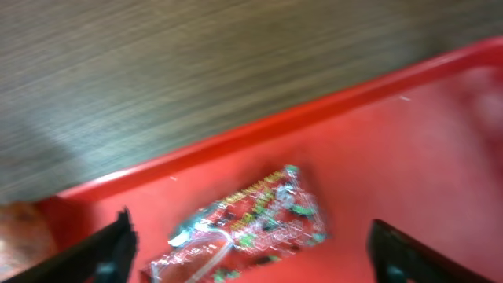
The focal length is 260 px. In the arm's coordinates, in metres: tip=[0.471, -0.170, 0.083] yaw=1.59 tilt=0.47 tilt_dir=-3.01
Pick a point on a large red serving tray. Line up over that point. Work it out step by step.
Large red serving tray: pixel (391, 144)
Going straight down, the gripper lands at: (257, 191)
Gap right in the picture ≈ 0.096 m
Gap up in the picture ≈ 0.034 m
Picture right, in the arm's axes = (cos(yaw), sin(yaw)) = (cos(1.59), sin(1.59)) = (-0.019, 1.000)
Picture up, in the arm's axes = (-sin(yaw), cos(yaw)) = (-1.000, -0.019)
Move = gap right · picture right + gap up · picture up = 0.096 · (-0.019, 1.000) + 0.034 · (-1.000, -0.019) = (-0.036, 0.095) m
Target = tip + move = (0.471, -0.170) + (-0.036, 0.095) = (0.435, -0.075) m
Distance to move = √((-0.036)² + 0.095²) = 0.102 m
Already lined up (within 0.02 m)? 0.102 ≥ 0.02, so no
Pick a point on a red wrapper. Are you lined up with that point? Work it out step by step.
Red wrapper: pixel (254, 228)
Going straight down, the gripper lands at: (257, 191)
Gap right in the picture ≈ -0.001 m
Gap up in the picture ≈ -0.026 m
Picture right, in the arm's axes = (cos(yaw), sin(yaw)) = (cos(1.59), sin(1.59)) = (-0.019, 1.000)
Picture up, in the arm's axes = (-sin(yaw), cos(yaw)) = (-1.000, -0.019)
Move = gap right · picture right + gap up · picture up = -0.001 · (-0.019, 1.000) + (-0.026) · (-1.000, -0.019) = (0.026, -0.001) m
Target = tip + move = (0.471, -0.170) + (0.026, -0.001) = (0.497, -0.171) m
Distance to move = √(0.026² + (-0.001)²) = 0.026 m
Lined up (within 0.02 m)? 0.026 ≥ 0.02, so no
